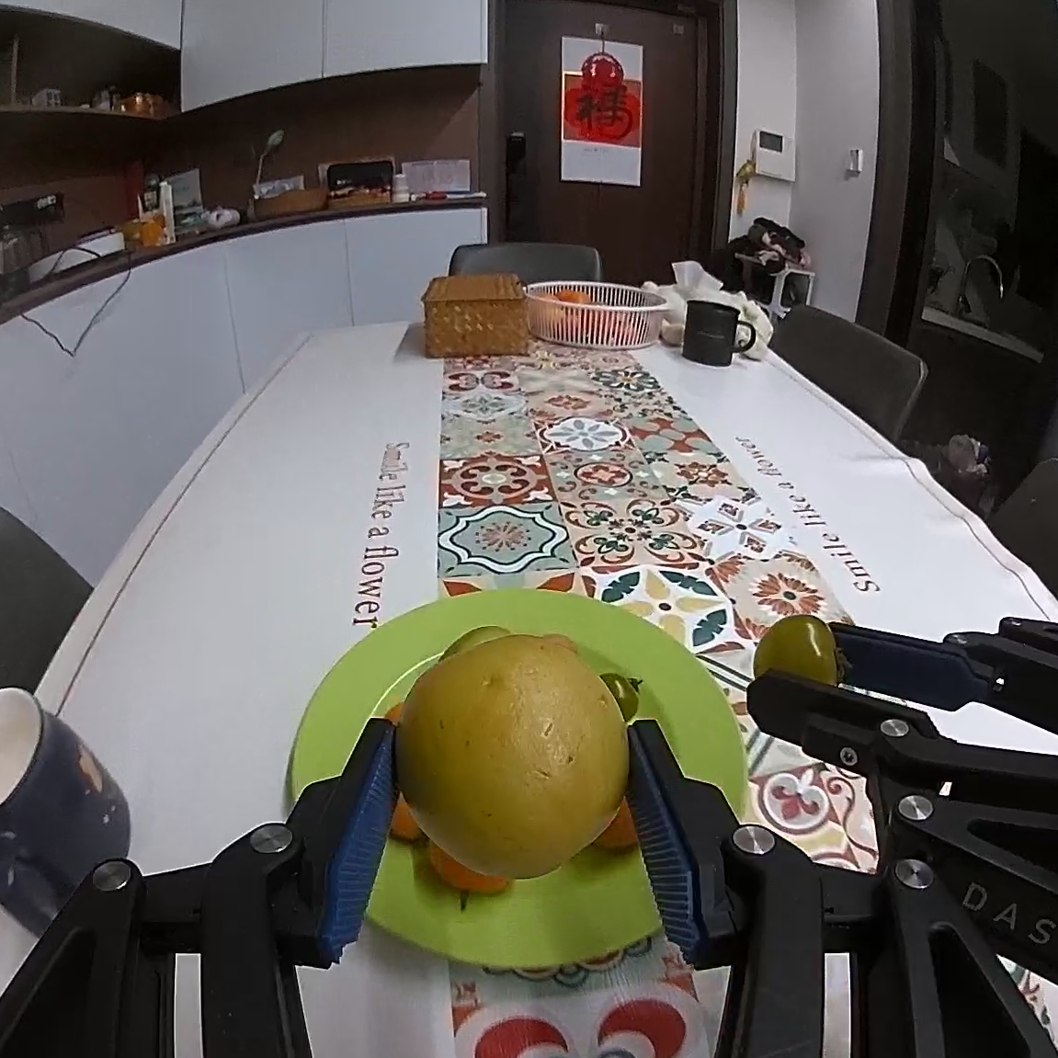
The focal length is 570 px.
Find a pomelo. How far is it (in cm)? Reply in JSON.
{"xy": [514, 756], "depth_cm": 9.3}
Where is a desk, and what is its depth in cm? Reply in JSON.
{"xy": [224, 535], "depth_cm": 43.8}
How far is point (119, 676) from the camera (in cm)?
31.1
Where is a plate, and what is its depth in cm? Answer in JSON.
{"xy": [344, 700], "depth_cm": 28.2}
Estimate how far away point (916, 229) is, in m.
1.213
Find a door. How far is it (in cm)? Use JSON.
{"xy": [673, 133], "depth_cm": 168.7}
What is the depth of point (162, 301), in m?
1.131
